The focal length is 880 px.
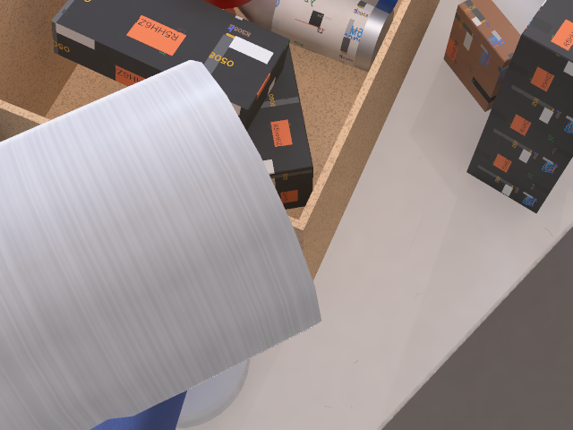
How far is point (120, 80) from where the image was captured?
0.714m

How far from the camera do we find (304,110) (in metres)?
0.828

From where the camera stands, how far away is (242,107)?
2.222 feet

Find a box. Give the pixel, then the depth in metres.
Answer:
[481,48], 0.771 metres

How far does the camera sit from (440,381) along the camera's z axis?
1.628m

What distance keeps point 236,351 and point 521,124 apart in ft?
1.645

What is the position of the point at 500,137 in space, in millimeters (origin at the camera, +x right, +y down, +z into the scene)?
(176, -64, 720)

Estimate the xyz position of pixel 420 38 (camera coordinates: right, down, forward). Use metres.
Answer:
(0.128, -0.169, 0.837)

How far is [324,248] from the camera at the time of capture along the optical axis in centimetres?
75.4

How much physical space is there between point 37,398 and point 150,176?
61 millimetres

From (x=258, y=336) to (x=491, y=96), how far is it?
610mm

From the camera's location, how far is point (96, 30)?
2.270 feet

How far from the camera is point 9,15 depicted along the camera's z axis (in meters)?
0.709

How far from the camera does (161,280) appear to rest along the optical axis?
0.713ft
